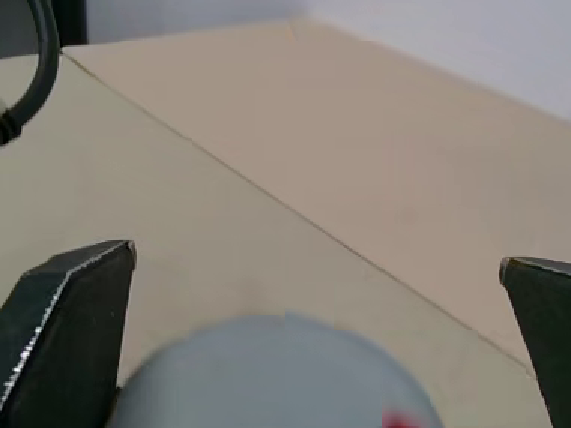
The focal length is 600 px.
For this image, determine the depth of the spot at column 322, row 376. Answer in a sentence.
The distance from the camera to the spot at column 322, row 376 is 82 mm.

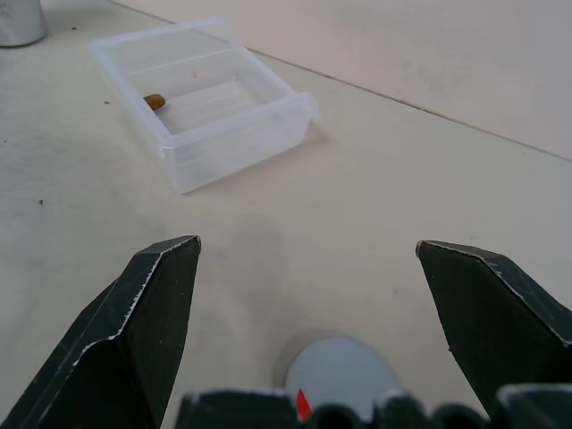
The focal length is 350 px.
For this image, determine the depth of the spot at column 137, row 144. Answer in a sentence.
The distance from the camera to the spot at column 137, row 144 is 228 mm.

